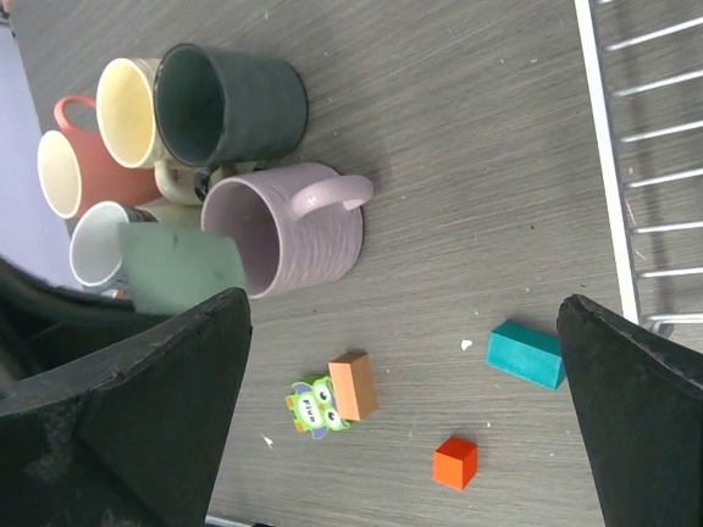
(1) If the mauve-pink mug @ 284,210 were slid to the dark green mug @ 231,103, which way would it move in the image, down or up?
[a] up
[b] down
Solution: a
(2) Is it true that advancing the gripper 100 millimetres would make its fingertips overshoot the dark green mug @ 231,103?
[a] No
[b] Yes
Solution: a
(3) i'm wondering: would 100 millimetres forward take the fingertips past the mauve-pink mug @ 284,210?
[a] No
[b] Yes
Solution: a
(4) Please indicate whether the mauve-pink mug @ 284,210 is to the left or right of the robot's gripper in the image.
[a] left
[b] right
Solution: a
